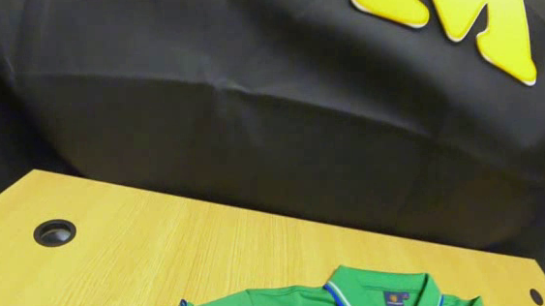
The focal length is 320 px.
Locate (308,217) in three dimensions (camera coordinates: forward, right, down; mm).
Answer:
(462, 57, 108)

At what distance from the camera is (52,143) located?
0.399 m

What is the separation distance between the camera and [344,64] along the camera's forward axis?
0.389 m

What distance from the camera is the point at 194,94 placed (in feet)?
1.290

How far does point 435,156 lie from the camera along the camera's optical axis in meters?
0.430

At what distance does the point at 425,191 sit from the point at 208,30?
1.330 feet

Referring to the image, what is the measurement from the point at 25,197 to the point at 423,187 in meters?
0.595

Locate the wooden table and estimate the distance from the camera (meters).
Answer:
(11, 290), 0.183 meters

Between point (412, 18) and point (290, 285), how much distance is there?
1.407 feet

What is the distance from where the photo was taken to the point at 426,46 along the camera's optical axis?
1.248 feet

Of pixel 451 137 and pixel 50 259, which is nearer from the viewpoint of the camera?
pixel 50 259

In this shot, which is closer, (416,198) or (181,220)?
(181,220)

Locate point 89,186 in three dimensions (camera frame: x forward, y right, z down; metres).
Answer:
(0.402, -0.271, 0.049)

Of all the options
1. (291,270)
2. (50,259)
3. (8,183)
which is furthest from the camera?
(8,183)

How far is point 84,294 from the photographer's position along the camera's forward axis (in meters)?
0.217

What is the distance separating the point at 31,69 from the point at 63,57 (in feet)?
0.209

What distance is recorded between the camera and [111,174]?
0.424 metres

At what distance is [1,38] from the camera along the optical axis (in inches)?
12.98
